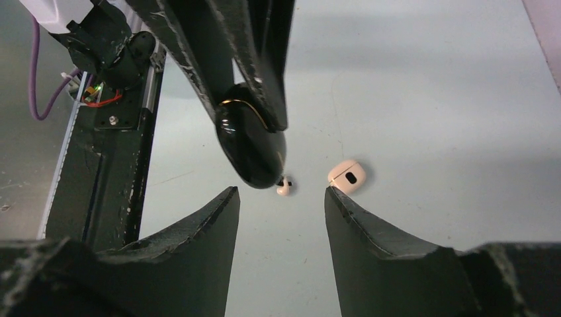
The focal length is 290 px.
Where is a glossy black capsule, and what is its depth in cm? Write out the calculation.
Pixel: (254, 146)
Edges: (226, 100), (278, 180)
Span in the image = √((278 - 226)² + (180 - 100)²) = 95 px
Actual span ≈ 4.7 cm
Depth = focal length × actual span / span in the image = 290 × 4.7 / 95 = 14.3 cm
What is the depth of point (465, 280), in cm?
4.1
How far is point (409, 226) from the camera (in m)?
0.42
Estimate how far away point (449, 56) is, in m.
0.52
